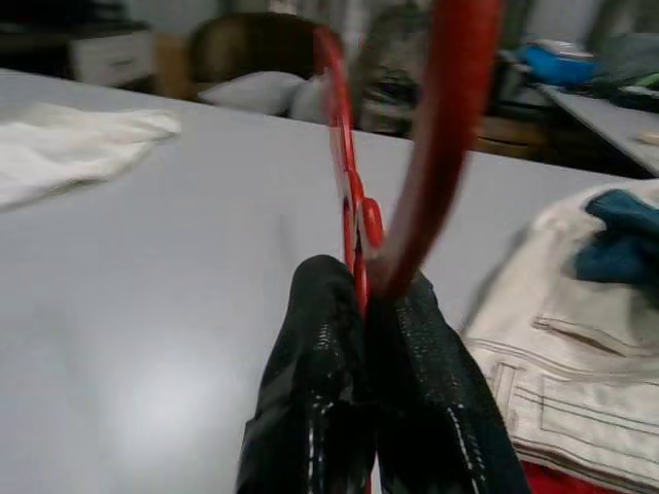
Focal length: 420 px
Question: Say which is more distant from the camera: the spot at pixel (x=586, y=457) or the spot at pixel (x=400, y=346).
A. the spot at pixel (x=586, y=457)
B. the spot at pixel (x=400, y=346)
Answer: A. the spot at pixel (x=586, y=457)

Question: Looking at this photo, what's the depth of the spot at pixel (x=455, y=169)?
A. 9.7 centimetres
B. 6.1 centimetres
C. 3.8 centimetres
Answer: B. 6.1 centimetres

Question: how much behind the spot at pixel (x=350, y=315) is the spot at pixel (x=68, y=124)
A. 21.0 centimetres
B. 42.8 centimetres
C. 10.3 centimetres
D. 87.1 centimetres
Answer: B. 42.8 centimetres

